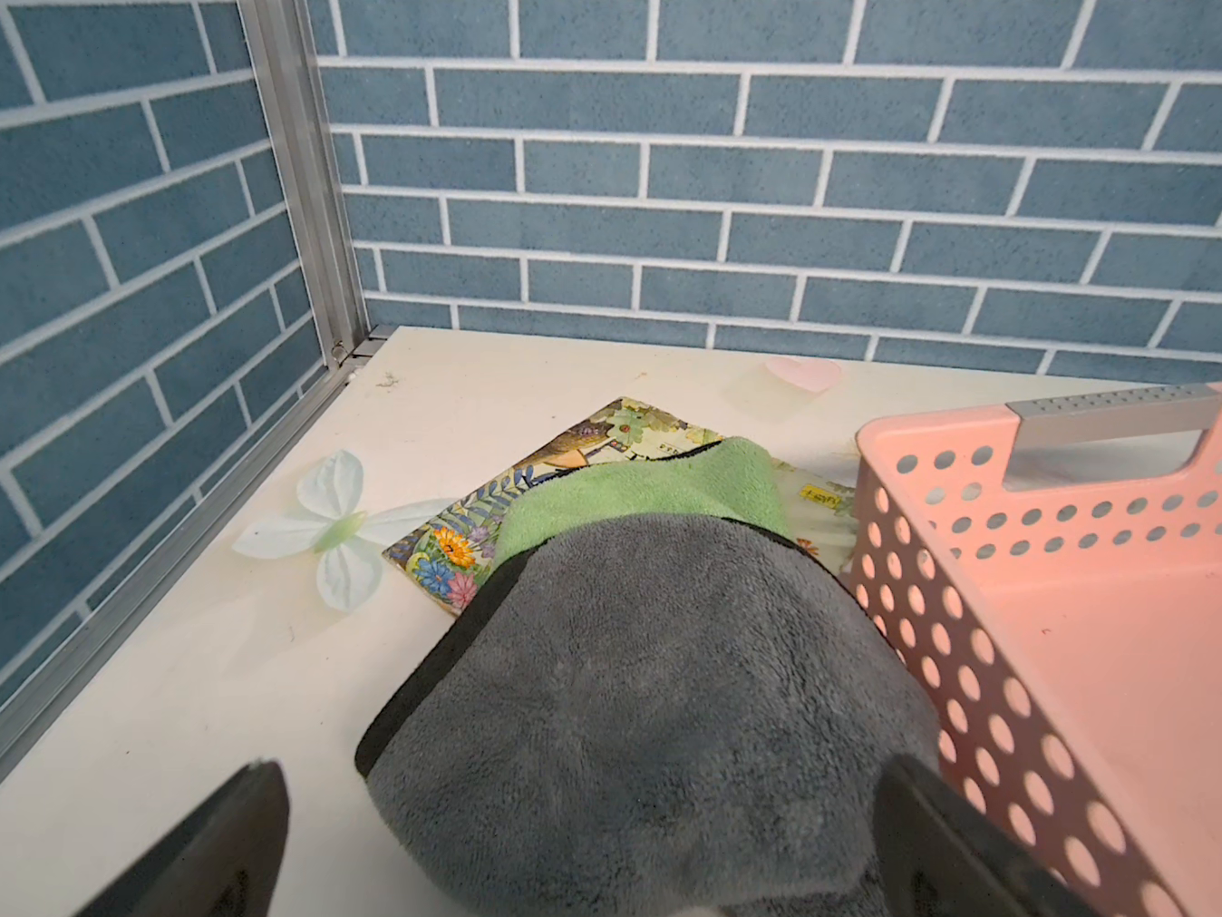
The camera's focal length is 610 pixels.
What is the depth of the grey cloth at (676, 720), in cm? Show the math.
Physical size ≈ 15.8 cm
Opposite edges: (402, 719), (936, 721)
Size in pixels = √((936 - 402)² + (721 - 719)²) = 534 px
Depth = focal length × physical size / size in pixels = 610 × 15.8 / 534 = 18.0 cm
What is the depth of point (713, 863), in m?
0.149
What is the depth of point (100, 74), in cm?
31.7
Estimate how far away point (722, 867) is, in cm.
14.7
